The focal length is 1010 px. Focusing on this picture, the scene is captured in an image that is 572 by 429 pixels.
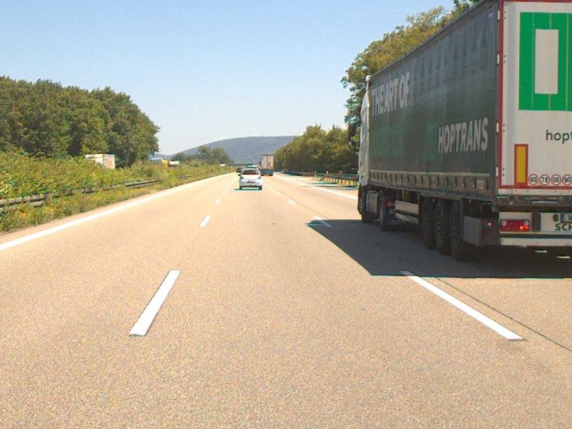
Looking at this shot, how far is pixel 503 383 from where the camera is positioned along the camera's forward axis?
24.6 ft

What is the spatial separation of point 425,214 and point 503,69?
6.72 metres

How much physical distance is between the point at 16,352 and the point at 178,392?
2.13 metres

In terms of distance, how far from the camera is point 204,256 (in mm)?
18074

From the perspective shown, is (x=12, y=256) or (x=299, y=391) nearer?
(x=299, y=391)

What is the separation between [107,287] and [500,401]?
7364 mm

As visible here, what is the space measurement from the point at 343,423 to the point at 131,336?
364 centimetres

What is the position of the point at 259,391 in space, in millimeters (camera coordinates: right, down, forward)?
(-182, 1170, 7115)

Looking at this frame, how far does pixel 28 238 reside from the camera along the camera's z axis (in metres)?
22.1

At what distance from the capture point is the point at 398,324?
10176 millimetres

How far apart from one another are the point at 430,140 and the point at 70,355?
40.0ft

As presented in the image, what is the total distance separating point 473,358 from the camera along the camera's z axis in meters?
8.37

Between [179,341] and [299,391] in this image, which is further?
[179,341]

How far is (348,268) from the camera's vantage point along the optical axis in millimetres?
15948

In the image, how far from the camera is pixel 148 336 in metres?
9.36

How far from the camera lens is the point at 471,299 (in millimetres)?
12212

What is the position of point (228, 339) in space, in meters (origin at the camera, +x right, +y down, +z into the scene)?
(-0.52, 1.08, 9.21)

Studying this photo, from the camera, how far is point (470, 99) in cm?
1638

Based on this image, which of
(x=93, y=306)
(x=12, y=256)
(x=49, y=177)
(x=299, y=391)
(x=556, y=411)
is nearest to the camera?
(x=556, y=411)

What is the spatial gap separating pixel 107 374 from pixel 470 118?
10.1m

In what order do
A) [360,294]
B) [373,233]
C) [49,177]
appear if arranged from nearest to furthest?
[360,294] → [373,233] → [49,177]

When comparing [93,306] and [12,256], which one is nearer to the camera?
[93,306]

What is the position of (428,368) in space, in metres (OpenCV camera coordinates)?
(1.10, 1.13, 7.88)
